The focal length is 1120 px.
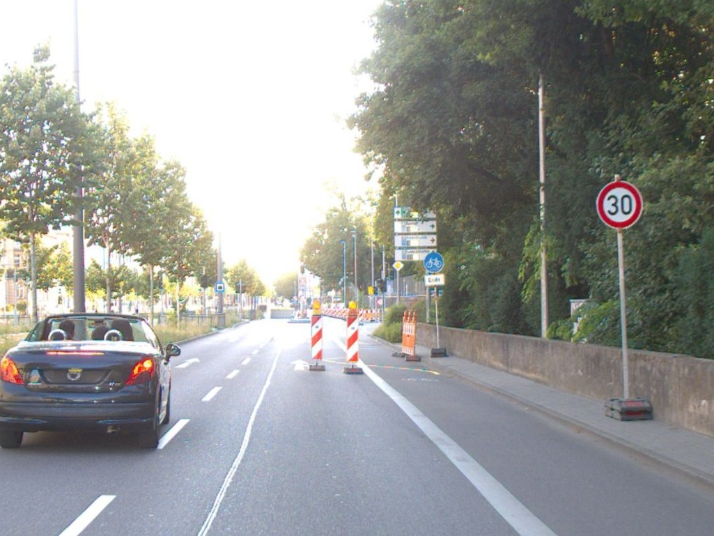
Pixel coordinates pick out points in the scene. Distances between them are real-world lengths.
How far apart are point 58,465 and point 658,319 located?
1026 centimetres

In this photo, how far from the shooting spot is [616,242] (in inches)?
672

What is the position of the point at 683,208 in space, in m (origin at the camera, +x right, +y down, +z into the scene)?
(4.46, -0.77, 15.64)

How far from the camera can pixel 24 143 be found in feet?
81.5

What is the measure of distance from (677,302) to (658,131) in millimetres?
2710

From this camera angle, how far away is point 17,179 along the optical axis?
25.6m

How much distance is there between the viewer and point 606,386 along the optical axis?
1673 centimetres

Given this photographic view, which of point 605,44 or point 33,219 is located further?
point 33,219

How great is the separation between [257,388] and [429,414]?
5.47 m

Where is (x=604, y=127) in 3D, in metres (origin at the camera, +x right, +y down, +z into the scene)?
(4.26, -2.30, 19.63)

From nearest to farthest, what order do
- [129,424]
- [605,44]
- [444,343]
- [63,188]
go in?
[129,424]
[605,44]
[63,188]
[444,343]

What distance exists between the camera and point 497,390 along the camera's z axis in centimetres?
2024

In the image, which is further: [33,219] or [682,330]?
[33,219]

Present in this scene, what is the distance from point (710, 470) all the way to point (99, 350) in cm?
585

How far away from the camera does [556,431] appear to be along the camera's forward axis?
13966 mm

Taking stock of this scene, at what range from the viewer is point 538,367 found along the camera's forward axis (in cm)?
2145

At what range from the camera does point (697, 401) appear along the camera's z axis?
12932 millimetres

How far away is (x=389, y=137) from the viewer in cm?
2961

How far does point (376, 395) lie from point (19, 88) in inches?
451

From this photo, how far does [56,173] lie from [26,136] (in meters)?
1.02

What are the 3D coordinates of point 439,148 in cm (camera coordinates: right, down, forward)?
(203, -283, 2804)

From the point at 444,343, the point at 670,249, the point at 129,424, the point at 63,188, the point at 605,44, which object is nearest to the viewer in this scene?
the point at 129,424

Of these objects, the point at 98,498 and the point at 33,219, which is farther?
the point at 33,219
